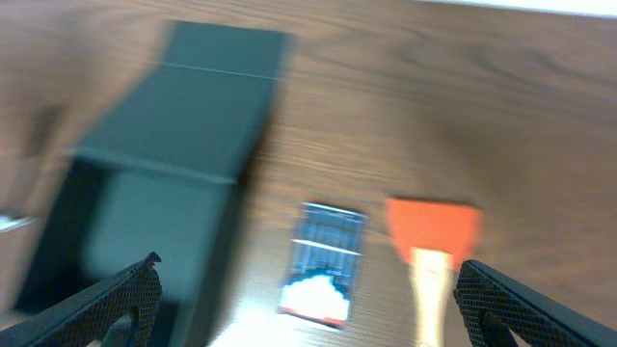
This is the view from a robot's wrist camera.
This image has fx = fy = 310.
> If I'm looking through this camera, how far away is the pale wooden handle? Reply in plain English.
From the viewpoint of this photo, the pale wooden handle is 354 mm away.
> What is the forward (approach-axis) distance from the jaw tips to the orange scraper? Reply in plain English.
The approach-axis offset between the TCP and the orange scraper is 236 mm.
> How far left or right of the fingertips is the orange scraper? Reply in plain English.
Taken left-right from the claw, the orange scraper is located 149 mm to the right.
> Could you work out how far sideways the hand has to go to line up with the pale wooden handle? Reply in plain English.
The arm's lateral step to align the jaws with the pale wooden handle is 139 mm to the right.
